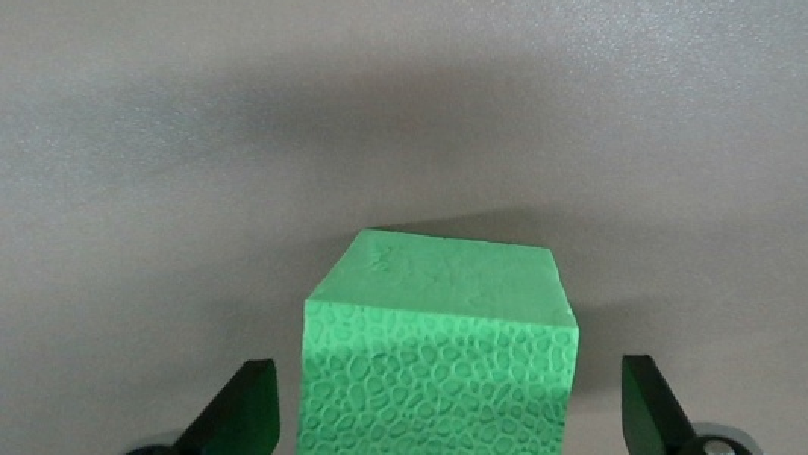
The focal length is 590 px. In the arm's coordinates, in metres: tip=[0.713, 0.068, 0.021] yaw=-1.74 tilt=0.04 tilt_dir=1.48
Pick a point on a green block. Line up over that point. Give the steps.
Green block: pixel (440, 340)
Going straight down, the gripper lands at: (450, 367)
Gap right in the picture: about 0.002 m
Gap up in the picture: about 0.024 m
Picture right, in the arm's axes = (cos(yaw), sin(yaw)) = (cos(-1.74), sin(-1.74)) = (-0.168, -0.986)
Picture up, in the arm's axes = (-sin(yaw), cos(yaw)) = (0.986, -0.168)
Move = gap right * picture right + gap up * picture up = 0.002 * (-0.168, -0.986) + 0.024 * (0.986, -0.168) = (0.023, -0.006) m
Target = tip + move = (0.713, 0.068) + (0.023, -0.006) = (0.736, 0.062) m
Distance to move = sqrt(0.023^2 + (-0.006)^2) = 0.024 m
Lined up before moving (within 0.02 m)? 0.024 >= 0.02, so no
